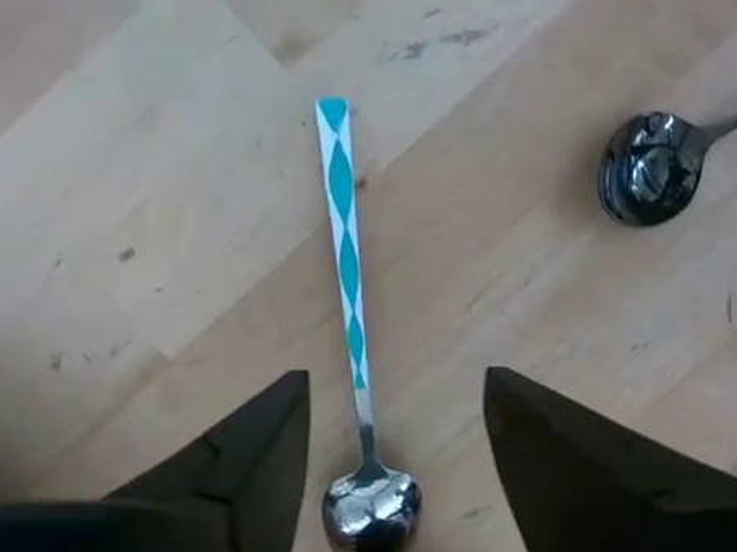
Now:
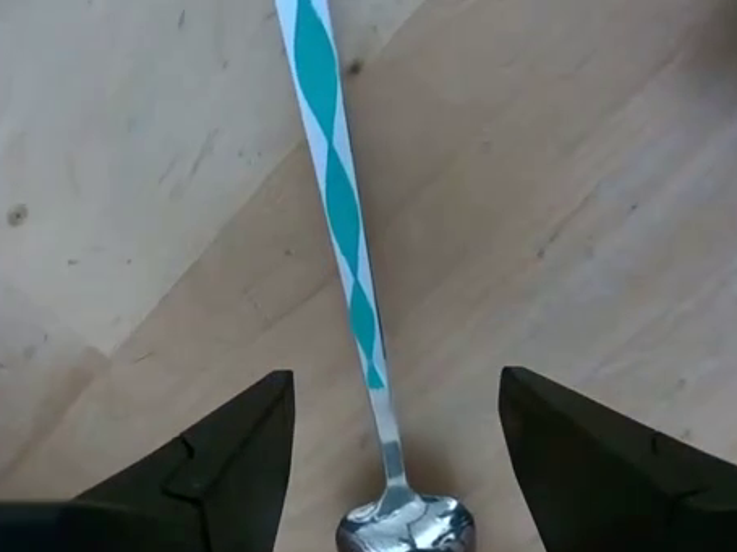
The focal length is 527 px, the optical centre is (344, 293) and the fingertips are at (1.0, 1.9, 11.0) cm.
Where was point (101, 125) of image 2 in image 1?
[196, 203]
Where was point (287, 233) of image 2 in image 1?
[308, 282]
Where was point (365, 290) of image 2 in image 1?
[359, 321]
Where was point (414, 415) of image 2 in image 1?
[383, 415]
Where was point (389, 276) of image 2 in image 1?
[372, 316]
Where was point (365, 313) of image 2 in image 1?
[357, 335]
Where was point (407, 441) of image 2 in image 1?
[378, 432]
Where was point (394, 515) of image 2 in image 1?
[363, 490]
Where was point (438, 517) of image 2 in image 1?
[394, 494]
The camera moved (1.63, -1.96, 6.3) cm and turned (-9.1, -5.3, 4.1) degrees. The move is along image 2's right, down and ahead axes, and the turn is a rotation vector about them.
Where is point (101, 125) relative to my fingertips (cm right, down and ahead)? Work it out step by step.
In image 1: (196, 203)
Lens distortion: small
With the camera's turn undone = (196, 203) rotated by (9.1, 5.3, -4.1) degrees = (234, 126)
Shift in x = 234 - 101 = 133 px
Pixels from centre = 234 - 344 = -110 px
Depth = (focal length * move right - pixels from centre * move ahead) / shift = (527 * 1.63 - (-110) * 6.3) / 133 = (859.01 - (-693)) / 133 = 1552.01 / 133 = 11.7 cm
Right of the camera = (x - centre x) * depth / focal length = (101 - 344) * 11.7 / 527 = -5.4 cm
Down from the camera = (y - centre y) * depth / focal length = (125 - 293) * 11.7 / 527 = -3.7 cm
Offset = (right, down, depth) - fingertips = (-5.4, -3.7, 11.7) - (1.0, 1.9, 11.0) = (-6.4, -5.6, 0.7) cm
If I closed now, would that point be between the fingertips? no
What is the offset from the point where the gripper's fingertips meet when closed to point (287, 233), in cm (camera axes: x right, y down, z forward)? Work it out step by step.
In image 1: (308, 282)
Lens distortion: small
With the camera's turn undone = (308, 282) rotated by (9.1, 5.3, -4.1) degrees = (353, 198)
Shift in x = 353 - 287 = 66 px
Pixels from centre = 353 - 344 = 9 px
Depth = (focal length * move right - pixels from centre * move ahead) / shift = (527 * 1.63 - 9 * 6.3) / 66 = (859.01 - 56.7) / 66 = 802.31 / 66 = 12.2 cm
Right of the camera = (x - centre x) * depth / focal length = (287 - 344) * 12.2 / 527 = -1.3 cm
Down from the camera = (y - centre y) * depth / focal length = (233 - 293) * 12.2 / 527 = -1.4 cm
Offset = (right, down, depth) - fingertips = (-1.3, -1.4, 12.2) - (1.0, 1.9, 11.0) = (-2.3, -3.3, 1.2) cm
If I closed now, would that point be between the fingertips? no
